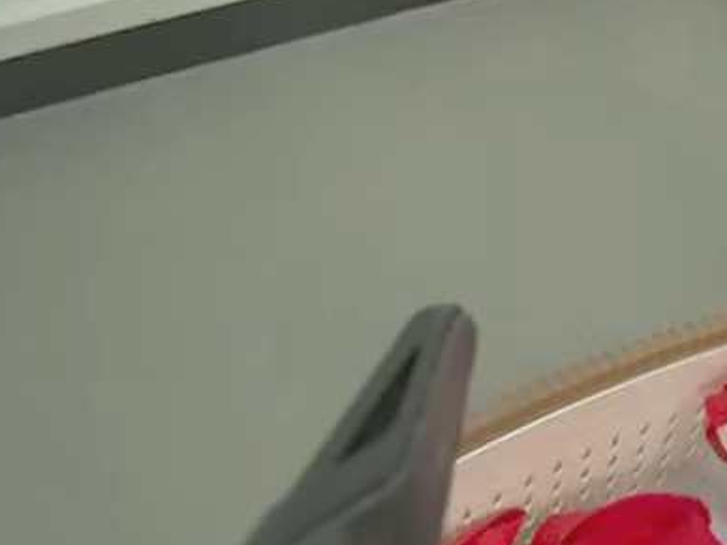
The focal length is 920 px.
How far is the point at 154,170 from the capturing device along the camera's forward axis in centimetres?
58.5

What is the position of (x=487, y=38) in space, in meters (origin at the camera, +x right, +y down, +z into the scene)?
(0.083, -0.160, 0.628)

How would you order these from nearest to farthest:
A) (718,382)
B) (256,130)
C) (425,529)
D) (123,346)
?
(425,529) < (718,382) < (123,346) < (256,130)

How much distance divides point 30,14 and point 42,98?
0.063 meters

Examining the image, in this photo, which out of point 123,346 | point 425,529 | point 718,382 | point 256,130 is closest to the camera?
point 425,529

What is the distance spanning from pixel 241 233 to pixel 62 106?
0.151 m

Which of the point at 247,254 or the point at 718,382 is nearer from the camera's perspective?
the point at 718,382

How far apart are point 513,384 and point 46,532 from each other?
0.731 ft

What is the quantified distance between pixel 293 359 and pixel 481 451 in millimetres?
202

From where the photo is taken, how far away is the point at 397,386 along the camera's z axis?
0.097 metres

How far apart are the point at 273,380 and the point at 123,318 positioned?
88mm

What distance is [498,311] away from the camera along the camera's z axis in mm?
502

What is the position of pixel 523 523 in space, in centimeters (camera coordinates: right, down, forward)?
(6.1, 9.9, 35.7)

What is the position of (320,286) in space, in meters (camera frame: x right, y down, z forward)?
(-0.021, 0.008, 0.527)

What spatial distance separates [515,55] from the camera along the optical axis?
61.6 centimetres

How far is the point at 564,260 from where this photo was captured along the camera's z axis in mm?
519

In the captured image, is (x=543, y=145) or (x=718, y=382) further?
(x=543, y=145)

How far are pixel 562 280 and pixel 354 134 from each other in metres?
0.164

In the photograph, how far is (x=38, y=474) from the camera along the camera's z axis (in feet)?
1.584

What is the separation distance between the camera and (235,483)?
469 mm

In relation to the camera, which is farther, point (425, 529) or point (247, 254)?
point (247, 254)

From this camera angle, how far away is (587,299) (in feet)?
1.650

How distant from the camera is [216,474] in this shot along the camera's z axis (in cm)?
47.2
